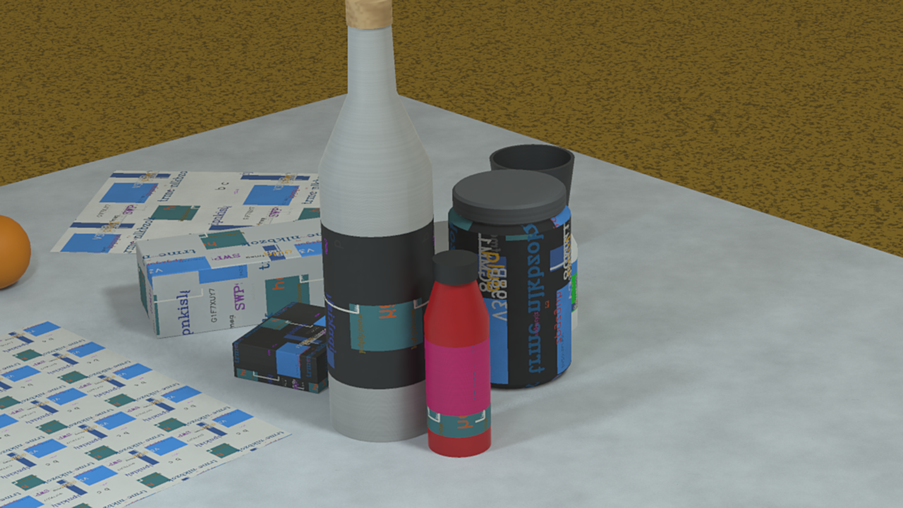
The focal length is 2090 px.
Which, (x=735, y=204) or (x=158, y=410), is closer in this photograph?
(x=158, y=410)

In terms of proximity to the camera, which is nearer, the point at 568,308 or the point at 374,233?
the point at 374,233

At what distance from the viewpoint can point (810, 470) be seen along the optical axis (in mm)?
1370

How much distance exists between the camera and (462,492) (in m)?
1.35

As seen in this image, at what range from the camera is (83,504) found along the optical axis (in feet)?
4.43

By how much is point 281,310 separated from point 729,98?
3.65 meters

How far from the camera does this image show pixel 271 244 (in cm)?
163.2

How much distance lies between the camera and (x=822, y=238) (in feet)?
5.77

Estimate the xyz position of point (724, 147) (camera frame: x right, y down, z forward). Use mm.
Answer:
(623, -244, 4765)

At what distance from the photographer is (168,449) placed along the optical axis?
1421 mm

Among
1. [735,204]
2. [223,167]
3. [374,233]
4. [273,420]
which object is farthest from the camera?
[223,167]

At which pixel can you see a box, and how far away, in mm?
[228, 276], 1595 mm

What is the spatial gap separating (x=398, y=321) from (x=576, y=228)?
17.01 inches

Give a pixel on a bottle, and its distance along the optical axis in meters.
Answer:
(375, 244), 1.370 meters

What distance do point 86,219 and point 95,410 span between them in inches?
15.62

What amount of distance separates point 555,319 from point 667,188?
432 mm

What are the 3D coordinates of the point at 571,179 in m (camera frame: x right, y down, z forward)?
(0.098, -0.061, 1.716)

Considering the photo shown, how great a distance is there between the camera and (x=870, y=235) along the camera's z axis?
4.22 meters

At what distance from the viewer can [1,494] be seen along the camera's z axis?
1.36 meters
